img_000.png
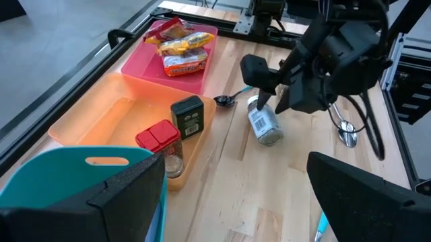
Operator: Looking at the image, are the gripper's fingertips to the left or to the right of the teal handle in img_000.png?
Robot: Left
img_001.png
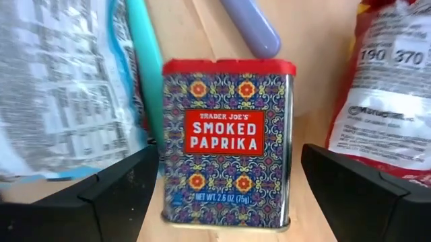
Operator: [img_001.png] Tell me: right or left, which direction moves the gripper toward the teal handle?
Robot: Left
